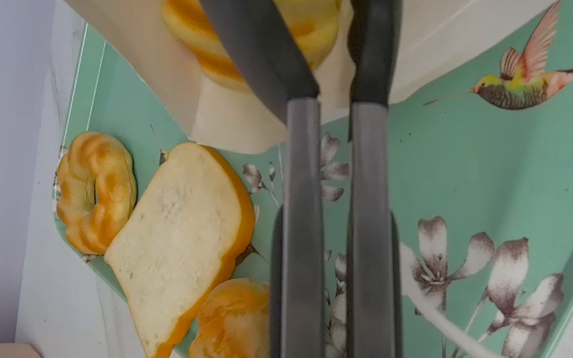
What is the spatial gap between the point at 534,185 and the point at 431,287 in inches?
2.81

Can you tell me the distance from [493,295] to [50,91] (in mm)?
500

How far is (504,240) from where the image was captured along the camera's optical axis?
0.646 feet

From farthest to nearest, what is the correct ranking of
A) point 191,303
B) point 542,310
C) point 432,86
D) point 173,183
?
point 173,183, point 191,303, point 432,86, point 542,310

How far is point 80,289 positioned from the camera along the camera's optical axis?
45.4 centimetres

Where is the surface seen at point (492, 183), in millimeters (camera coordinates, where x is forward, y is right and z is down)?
(204, 105, 2)

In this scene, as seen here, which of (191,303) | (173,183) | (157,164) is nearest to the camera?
(191,303)

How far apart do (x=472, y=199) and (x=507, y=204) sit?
1.7 cm

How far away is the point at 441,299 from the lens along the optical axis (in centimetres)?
21.3

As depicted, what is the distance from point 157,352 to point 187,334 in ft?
0.08

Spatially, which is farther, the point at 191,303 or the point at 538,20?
the point at 191,303

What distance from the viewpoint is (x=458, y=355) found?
204 mm

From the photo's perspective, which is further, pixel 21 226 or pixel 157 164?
pixel 21 226

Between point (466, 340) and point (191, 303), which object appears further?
point (191, 303)

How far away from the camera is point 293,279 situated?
70mm

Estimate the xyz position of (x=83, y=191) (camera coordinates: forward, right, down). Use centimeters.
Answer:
(42.0, -18.6, 1.5)

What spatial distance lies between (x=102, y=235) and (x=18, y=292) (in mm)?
276

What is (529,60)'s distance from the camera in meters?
0.20

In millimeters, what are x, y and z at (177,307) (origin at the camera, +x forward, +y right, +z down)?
(315, -80, 91)

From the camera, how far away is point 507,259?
195 millimetres

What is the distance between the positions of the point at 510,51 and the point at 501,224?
0.264 ft

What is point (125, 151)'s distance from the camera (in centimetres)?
39.3

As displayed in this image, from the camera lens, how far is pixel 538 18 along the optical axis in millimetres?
200
